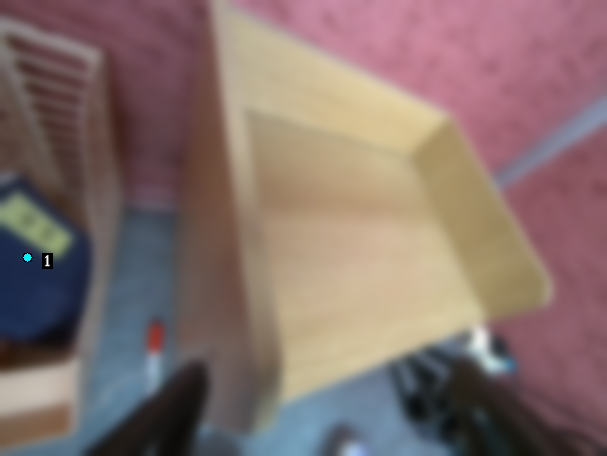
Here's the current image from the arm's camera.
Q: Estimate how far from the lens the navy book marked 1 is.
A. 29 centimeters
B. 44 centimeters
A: A
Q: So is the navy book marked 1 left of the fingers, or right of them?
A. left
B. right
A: A
